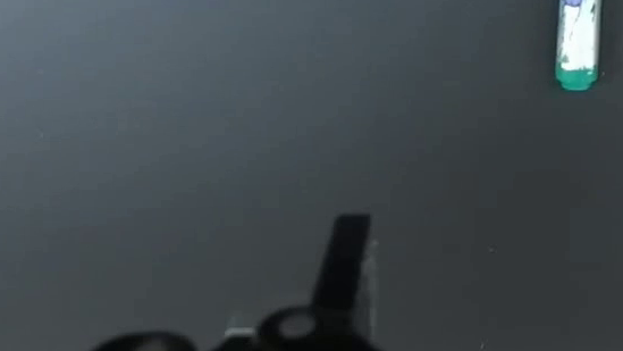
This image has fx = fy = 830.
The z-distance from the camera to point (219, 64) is 16.6 inches.
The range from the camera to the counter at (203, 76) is 16.8 inches.
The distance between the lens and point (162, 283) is 19.0 inches.
